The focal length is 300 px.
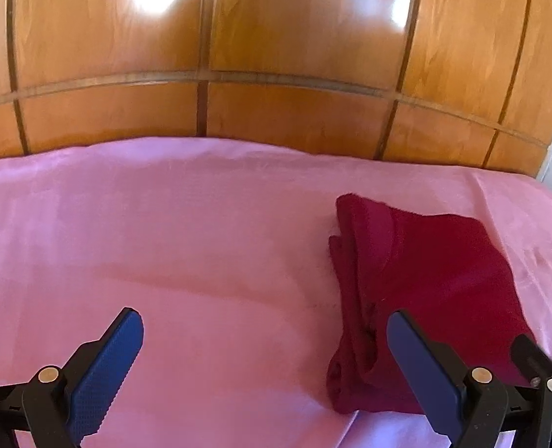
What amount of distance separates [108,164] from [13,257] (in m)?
0.226

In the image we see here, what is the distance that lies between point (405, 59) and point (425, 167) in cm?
23.0

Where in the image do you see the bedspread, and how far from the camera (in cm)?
(118, 244), 31.3 cm

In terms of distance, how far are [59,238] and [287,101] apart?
43.9 cm

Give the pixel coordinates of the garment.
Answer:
(428, 283)

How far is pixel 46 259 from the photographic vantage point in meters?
0.275

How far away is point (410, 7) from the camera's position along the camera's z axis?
438 millimetres

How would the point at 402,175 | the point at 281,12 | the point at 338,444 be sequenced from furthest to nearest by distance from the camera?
the point at 402,175 → the point at 281,12 → the point at 338,444

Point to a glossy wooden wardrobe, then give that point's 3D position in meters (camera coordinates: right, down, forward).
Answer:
[216,23], at (-0.096, -0.338, 0.421)

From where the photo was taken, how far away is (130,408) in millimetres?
183

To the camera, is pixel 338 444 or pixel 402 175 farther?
pixel 402 175

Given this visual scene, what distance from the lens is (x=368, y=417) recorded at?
0.206m

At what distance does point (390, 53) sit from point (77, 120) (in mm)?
614

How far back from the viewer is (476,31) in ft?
1.525

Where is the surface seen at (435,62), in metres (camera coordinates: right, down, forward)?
(0.341, -0.343, 0.512)

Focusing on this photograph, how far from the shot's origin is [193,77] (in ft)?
1.545

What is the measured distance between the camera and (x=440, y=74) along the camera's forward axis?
1.738ft

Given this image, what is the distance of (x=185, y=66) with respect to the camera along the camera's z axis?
455 millimetres

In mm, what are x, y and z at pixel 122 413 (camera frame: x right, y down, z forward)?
(-118, 147, 178)

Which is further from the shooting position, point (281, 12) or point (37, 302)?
point (281, 12)
